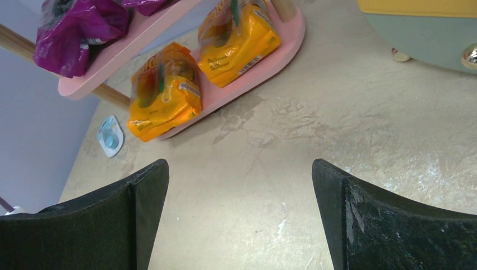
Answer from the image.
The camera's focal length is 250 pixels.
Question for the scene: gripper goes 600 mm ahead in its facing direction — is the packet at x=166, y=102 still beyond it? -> No
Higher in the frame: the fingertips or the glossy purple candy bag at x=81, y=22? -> The glossy purple candy bag at x=81, y=22
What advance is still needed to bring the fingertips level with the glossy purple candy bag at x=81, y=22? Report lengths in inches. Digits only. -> 8.4
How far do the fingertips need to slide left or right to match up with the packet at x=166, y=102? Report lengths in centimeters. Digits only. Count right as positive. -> -13.6
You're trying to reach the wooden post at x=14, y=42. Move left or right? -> left
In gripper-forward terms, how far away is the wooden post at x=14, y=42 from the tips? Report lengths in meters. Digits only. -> 0.250
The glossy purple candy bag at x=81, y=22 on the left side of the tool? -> Yes
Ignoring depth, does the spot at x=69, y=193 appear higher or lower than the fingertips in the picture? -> Lower
